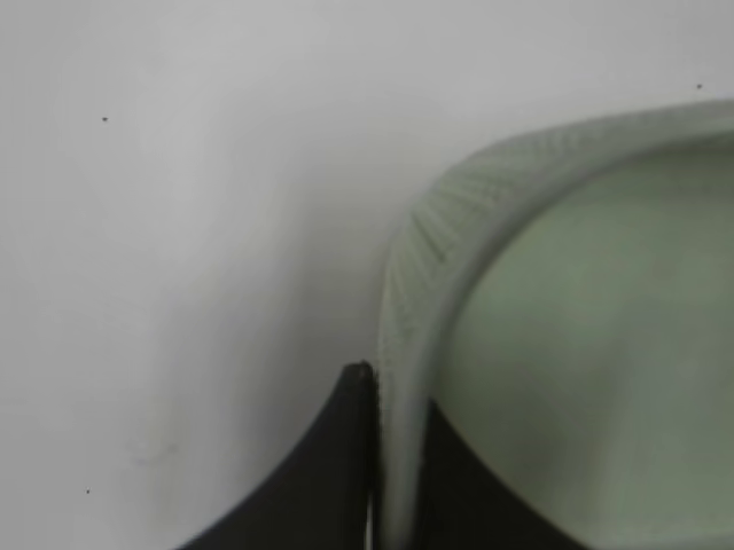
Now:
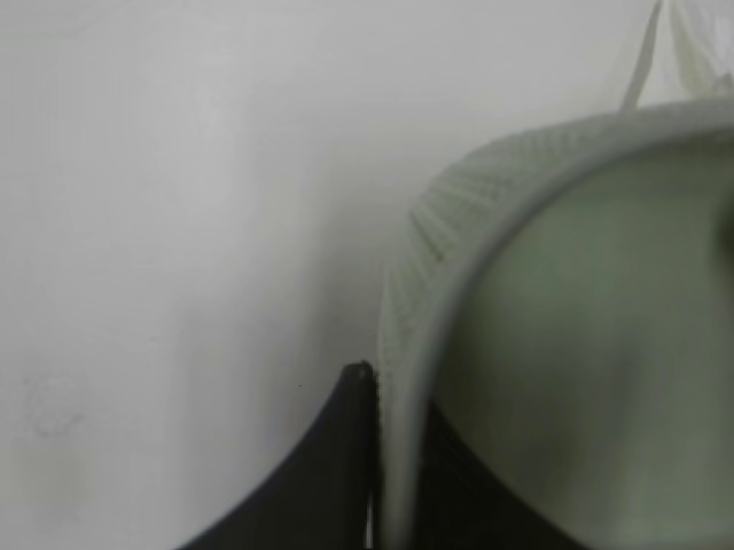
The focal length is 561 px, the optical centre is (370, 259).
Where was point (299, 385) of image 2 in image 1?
hidden
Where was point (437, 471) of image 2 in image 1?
on the gripper
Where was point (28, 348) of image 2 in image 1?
[140, 394]
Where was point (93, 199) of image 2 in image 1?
[213, 264]
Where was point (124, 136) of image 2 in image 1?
[246, 211]
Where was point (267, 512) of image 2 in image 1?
on the gripper
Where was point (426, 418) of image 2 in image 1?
on the gripper
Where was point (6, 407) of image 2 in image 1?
[114, 447]
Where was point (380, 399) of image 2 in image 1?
on the gripper
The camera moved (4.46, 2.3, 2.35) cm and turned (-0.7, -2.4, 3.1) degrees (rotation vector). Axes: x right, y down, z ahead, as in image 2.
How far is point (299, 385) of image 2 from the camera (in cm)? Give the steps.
Same point in image 1: hidden, so can't triangulate
Depth by eye: about 21.3 cm
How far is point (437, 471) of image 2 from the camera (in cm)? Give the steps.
Same point in image 1: it moves with the camera, so can't triangulate
Depth by eye: about 7.8 cm
